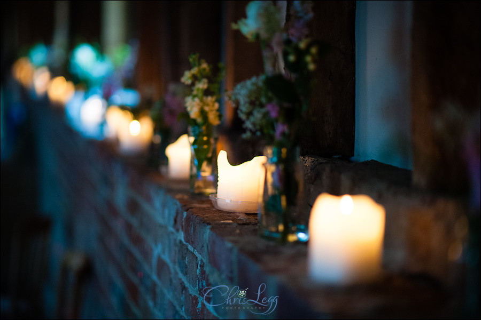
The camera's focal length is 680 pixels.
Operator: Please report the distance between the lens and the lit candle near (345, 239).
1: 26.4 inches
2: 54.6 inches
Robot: 1: 26.4 inches
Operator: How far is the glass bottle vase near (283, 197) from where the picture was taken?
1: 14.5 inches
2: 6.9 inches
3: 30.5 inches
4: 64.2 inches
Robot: 3: 30.5 inches
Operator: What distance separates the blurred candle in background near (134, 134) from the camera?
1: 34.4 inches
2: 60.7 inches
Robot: 2: 60.7 inches
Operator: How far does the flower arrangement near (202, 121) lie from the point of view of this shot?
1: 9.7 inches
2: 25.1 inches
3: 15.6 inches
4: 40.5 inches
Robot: 4: 40.5 inches
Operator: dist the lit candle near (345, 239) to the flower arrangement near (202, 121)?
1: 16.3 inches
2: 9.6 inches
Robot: 1: 16.3 inches
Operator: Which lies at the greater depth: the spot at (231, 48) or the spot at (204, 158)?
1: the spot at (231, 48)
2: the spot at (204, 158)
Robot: 1: the spot at (231, 48)
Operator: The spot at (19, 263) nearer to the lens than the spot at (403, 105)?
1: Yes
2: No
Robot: 2: No
